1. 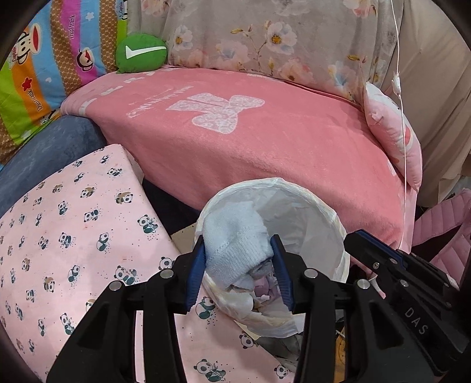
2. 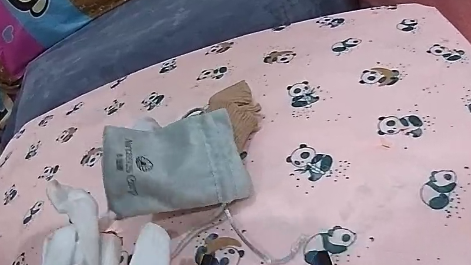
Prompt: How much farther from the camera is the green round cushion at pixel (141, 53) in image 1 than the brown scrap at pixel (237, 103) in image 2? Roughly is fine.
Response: 425 millimeters

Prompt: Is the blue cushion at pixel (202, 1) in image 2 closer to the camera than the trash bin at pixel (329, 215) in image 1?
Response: no

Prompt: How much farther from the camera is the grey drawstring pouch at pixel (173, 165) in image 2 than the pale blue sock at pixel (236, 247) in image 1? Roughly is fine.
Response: 144 millimeters

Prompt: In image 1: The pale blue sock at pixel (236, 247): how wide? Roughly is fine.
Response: 37 millimeters

